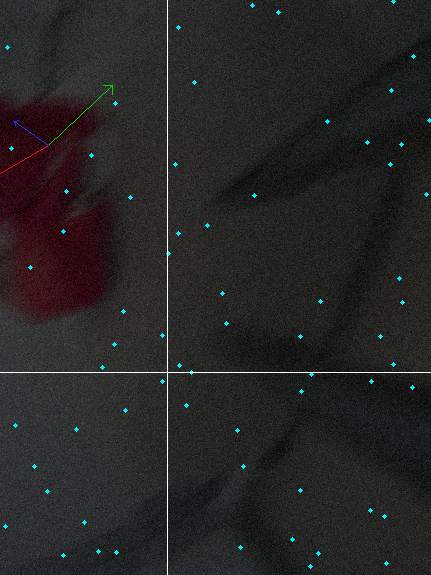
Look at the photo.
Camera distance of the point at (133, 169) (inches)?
10.7 inches

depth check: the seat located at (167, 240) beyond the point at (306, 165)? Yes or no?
yes

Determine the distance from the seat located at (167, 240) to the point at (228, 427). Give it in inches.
8.8 inches

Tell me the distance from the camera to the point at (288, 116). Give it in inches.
9.0 inches

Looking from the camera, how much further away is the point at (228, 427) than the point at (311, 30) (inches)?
4.4 inches

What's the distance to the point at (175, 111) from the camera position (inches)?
9.4 inches

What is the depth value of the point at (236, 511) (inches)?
21.8 inches

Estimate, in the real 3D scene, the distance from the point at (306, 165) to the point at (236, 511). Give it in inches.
25.9 inches

